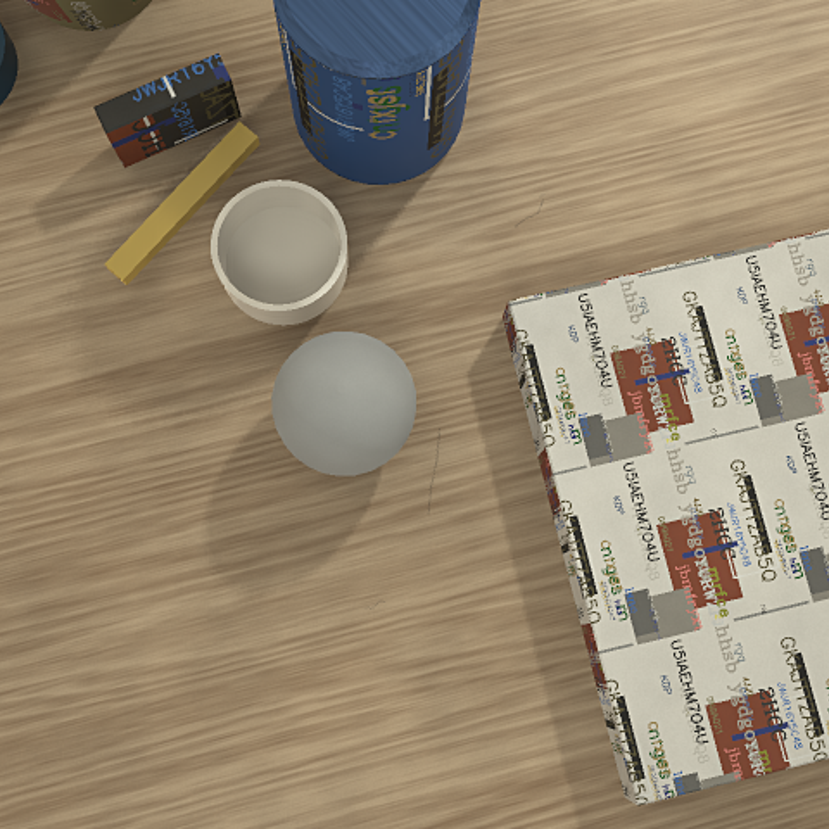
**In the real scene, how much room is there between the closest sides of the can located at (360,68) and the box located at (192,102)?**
About 2 centimeters.

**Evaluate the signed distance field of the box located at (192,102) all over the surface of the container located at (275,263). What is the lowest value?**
About 4 centimeters.

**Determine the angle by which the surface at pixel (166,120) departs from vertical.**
About 0 degrees.

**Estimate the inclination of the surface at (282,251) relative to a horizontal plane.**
About 0 degrees.

